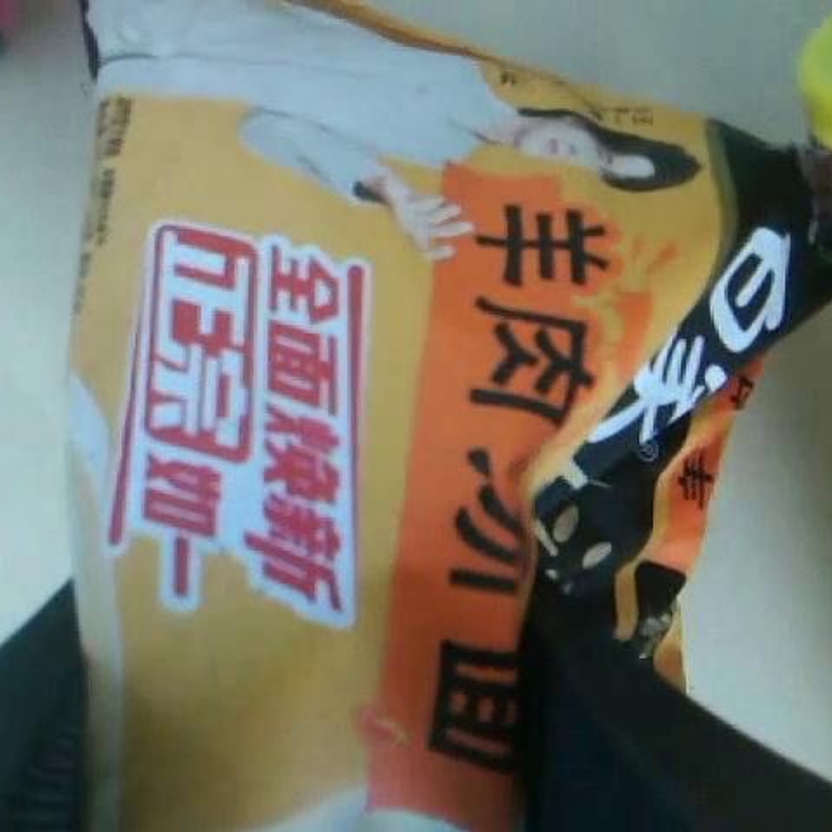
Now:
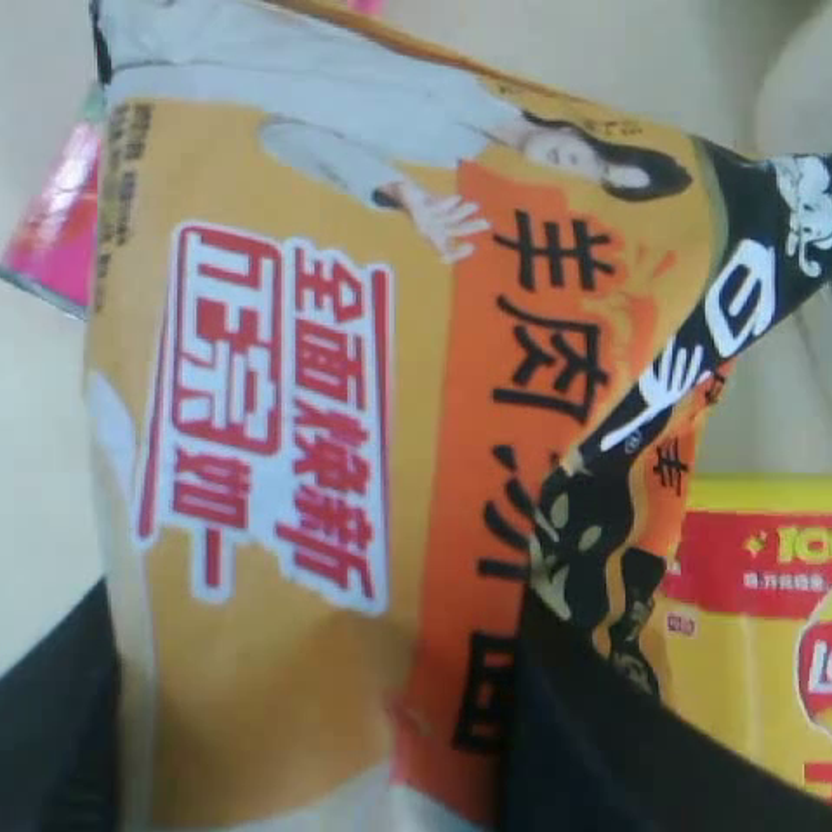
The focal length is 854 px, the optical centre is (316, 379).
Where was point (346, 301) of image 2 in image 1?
moved
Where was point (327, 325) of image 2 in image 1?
moved
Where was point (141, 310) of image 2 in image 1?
moved
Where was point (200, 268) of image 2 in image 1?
moved
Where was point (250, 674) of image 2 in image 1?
moved
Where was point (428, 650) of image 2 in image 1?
moved
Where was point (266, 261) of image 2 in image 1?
moved
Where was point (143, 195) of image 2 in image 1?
moved
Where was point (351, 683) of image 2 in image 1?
moved
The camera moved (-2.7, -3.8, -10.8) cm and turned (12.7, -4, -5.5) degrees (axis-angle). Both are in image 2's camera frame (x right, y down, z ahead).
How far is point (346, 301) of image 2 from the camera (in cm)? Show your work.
In image 1: it moved, so can't triangulate
Estimated depth: about 8.9 cm
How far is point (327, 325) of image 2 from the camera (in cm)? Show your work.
In image 1: it moved, so can't triangulate
Estimated depth: about 8.8 cm
